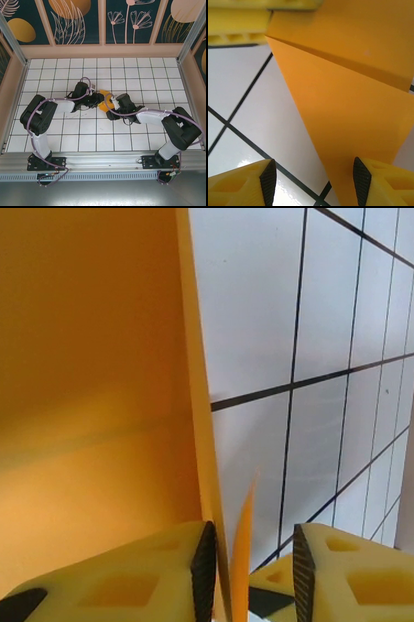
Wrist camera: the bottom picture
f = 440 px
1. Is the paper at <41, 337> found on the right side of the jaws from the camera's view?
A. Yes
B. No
B. No
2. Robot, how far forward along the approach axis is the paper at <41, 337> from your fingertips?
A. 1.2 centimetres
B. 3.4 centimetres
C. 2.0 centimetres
B. 3.4 centimetres
